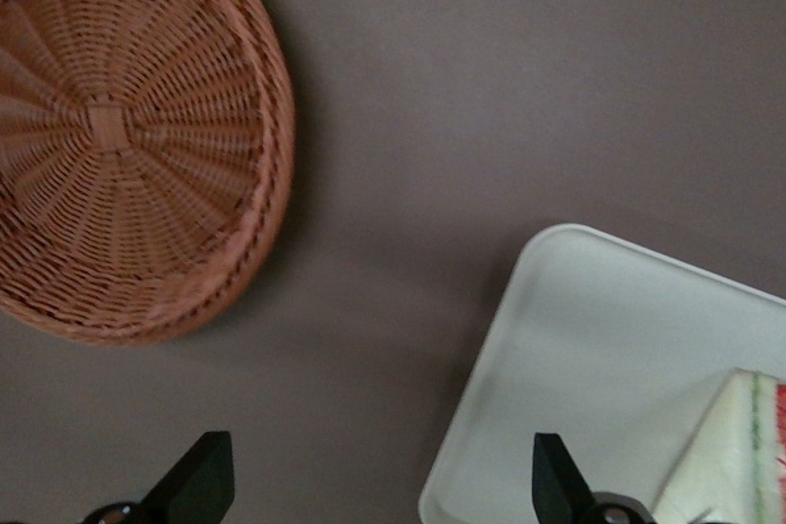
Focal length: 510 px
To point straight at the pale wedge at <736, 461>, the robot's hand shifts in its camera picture down.
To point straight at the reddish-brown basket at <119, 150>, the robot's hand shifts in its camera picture up.
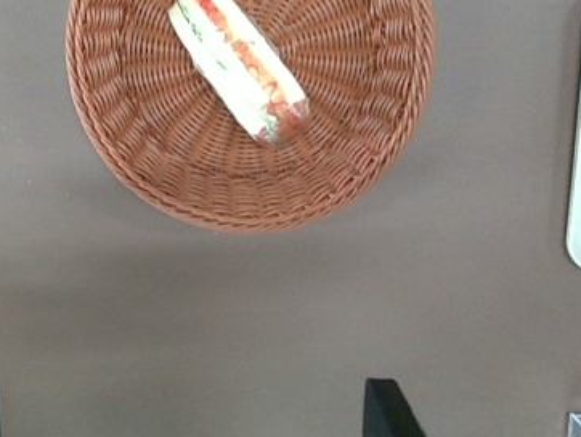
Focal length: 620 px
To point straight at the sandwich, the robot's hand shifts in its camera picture up.
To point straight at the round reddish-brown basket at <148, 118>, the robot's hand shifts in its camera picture up.
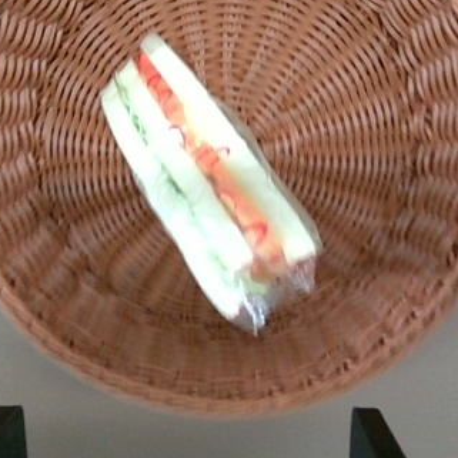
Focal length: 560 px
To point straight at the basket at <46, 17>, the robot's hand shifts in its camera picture up.
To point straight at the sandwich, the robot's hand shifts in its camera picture up.
